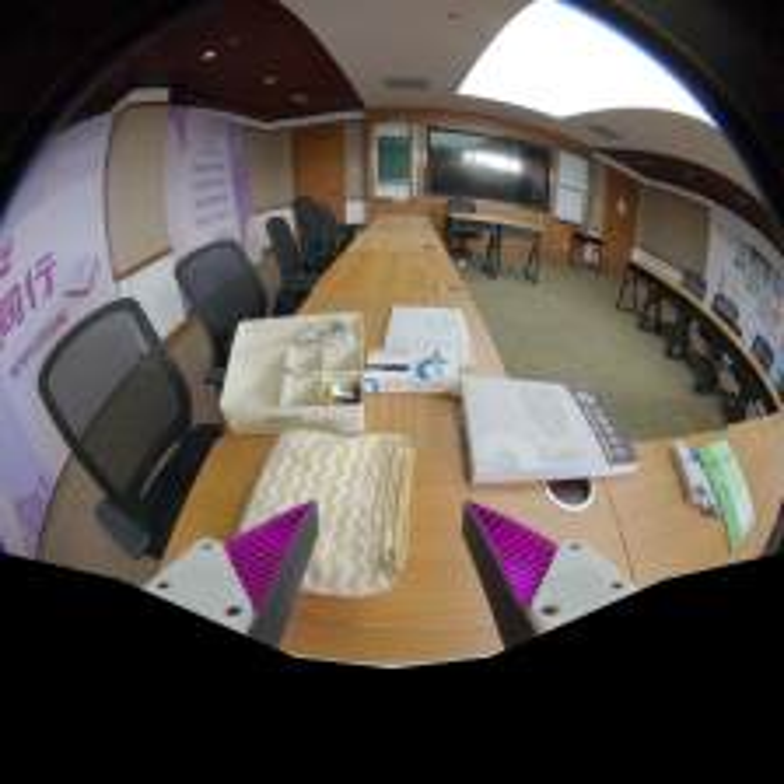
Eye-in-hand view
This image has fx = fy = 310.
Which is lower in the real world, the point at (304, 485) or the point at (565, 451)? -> the point at (565, 451)
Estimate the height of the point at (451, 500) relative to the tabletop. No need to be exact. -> about 0.00m
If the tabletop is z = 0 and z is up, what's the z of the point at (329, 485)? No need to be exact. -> about 0.06m
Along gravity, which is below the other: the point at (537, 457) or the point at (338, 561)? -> the point at (537, 457)
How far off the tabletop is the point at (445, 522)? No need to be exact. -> about 0.00m
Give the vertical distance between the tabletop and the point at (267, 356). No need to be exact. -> about 0.08m
